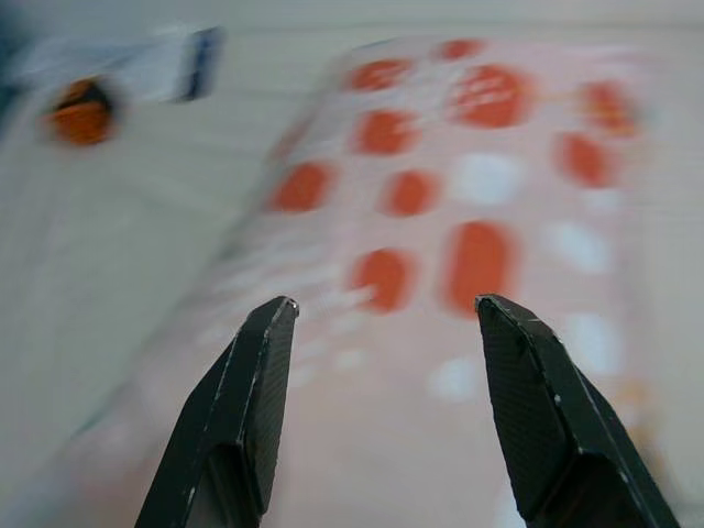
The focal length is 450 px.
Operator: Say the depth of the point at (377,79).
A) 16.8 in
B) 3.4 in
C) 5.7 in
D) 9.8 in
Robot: A) 16.8 in
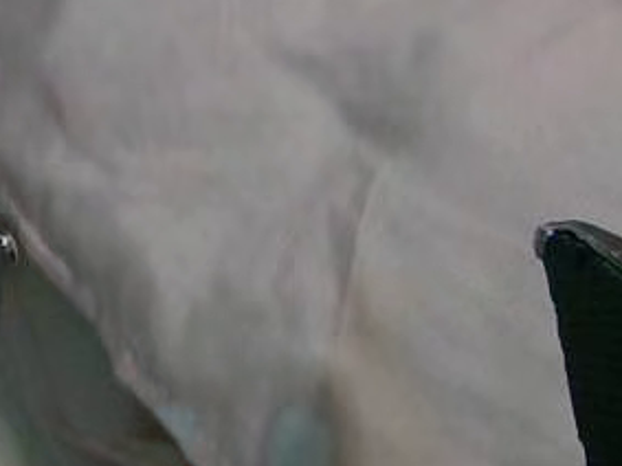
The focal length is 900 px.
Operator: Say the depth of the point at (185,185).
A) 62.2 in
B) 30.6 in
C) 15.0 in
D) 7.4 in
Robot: D) 7.4 in
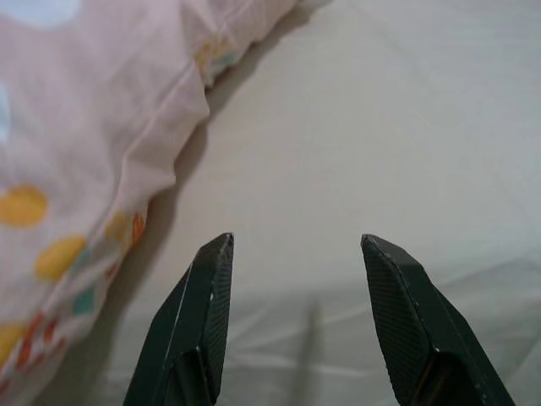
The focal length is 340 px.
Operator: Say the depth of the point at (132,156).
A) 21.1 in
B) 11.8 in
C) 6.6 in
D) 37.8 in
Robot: C) 6.6 in
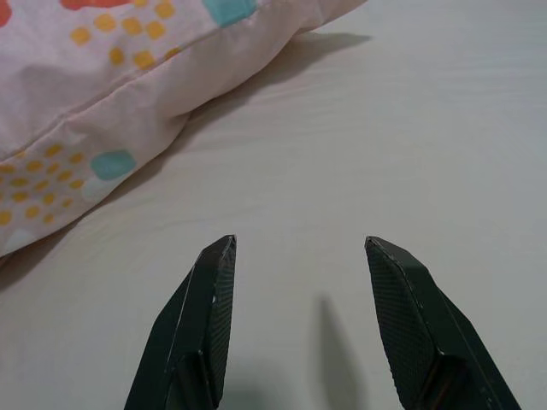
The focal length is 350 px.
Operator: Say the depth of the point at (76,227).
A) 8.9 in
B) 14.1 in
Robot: A) 8.9 in
